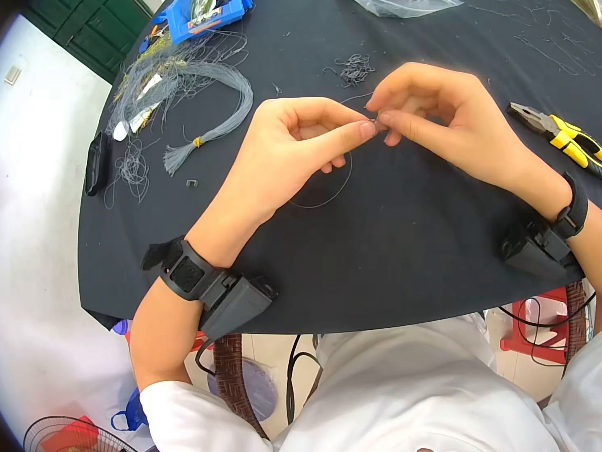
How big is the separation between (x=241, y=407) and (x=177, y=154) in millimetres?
323

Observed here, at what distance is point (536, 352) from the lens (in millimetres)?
416

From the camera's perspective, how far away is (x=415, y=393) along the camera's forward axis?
0.181m

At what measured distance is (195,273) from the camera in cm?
16.4

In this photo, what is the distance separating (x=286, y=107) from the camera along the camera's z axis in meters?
0.156

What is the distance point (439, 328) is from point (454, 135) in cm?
28.7

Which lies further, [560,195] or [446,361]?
[446,361]

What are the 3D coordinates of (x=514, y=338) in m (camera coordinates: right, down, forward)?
(0.819, 0.451, 0.630)

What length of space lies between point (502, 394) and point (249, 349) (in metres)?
1.045

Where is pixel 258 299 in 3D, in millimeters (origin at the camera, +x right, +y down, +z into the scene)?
(-33, 55, 181)

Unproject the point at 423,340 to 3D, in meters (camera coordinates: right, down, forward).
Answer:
(0.166, 0.162, 0.290)

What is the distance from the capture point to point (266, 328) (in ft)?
0.680

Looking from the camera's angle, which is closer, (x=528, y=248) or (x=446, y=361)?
(x=528, y=248)

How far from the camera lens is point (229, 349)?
0.962 ft

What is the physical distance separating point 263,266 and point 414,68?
0.636 feet

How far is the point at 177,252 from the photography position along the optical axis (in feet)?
0.530

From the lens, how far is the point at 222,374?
0.916 feet

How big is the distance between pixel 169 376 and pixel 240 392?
11.4 centimetres

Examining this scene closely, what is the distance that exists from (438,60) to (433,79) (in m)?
0.140

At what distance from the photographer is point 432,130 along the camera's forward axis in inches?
5.32
